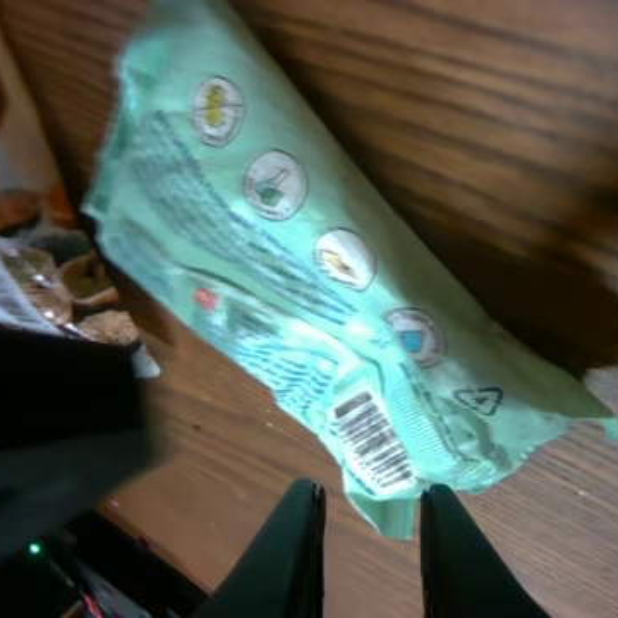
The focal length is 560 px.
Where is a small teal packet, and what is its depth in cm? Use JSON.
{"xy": [249, 229], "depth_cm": 11.2}
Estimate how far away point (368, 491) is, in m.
0.143
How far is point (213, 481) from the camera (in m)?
0.257
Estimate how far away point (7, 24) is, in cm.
16.5
